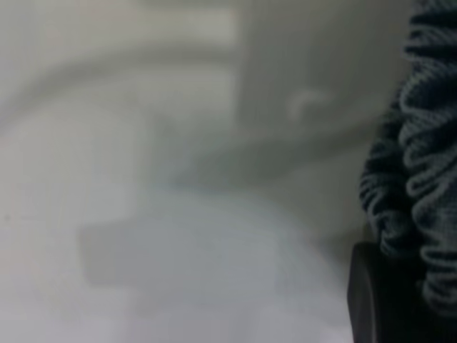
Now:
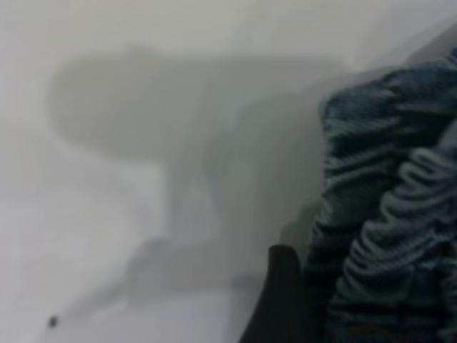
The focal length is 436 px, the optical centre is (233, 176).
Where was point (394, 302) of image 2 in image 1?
on the gripper
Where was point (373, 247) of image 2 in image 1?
moved
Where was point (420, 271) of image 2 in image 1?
on the gripper
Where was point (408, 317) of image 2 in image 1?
on the gripper
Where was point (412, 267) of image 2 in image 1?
on the gripper
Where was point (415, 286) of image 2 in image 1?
on the gripper
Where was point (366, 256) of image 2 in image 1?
on the gripper
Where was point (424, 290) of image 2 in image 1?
on the gripper
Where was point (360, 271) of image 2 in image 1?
on the gripper
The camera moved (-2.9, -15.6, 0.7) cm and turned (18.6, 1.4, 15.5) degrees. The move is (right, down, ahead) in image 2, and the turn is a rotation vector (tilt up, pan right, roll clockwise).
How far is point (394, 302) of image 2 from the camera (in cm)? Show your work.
In image 1: it moves with the camera, so can't triangulate
Depth by eye ≈ 9.7 cm
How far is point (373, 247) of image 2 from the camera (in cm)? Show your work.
In image 1: it moved, so can't triangulate
Depth by eye ≈ 11.3 cm
